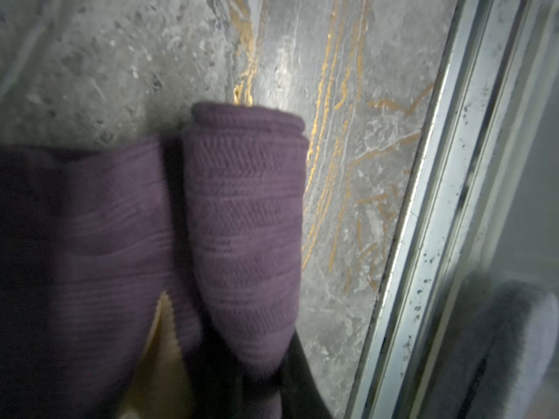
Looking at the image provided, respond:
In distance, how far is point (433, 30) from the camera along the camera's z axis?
108 mm

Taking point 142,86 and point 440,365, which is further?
point 440,365

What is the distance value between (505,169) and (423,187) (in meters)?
0.065

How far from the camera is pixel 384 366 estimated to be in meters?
0.159

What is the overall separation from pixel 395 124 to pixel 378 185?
0.027m

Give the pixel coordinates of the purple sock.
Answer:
[246, 217]

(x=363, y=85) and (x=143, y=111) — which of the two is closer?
(x=143, y=111)

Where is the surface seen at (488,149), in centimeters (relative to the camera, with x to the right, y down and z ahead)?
(12.0, -3.3, 14.3)

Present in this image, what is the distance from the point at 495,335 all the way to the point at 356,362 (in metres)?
0.076

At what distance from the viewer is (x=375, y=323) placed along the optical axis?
144 mm

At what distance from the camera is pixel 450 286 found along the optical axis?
163 mm

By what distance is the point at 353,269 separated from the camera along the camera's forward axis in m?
0.126

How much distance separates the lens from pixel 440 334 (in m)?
0.168

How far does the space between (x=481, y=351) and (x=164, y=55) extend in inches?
8.05

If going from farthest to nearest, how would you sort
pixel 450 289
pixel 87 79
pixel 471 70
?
pixel 450 289 > pixel 471 70 > pixel 87 79

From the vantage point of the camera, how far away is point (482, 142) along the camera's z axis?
0.459 ft

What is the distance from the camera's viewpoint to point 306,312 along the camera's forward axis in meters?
0.120

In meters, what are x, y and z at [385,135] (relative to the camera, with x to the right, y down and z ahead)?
(0.049, -0.033, 0.112)
